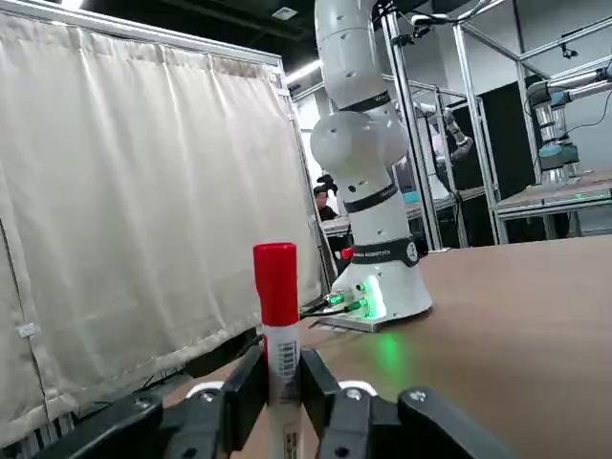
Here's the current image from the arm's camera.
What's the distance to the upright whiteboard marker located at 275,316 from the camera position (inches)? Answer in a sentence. The estimated depth of the upright whiteboard marker located at 275,316 from the camera is 5.4 inches.
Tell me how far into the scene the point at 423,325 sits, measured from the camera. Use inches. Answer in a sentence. From the lens, the point at 423,325 is about 25.4 inches away.
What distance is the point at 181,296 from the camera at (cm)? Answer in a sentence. In this image, the depth of the point at 181,296 is roughly 126.0 centimetres.
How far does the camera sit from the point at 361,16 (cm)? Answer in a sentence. The depth of the point at 361,16 is 64.2 centimetres.
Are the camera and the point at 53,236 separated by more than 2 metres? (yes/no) no
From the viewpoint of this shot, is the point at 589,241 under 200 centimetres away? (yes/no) yes
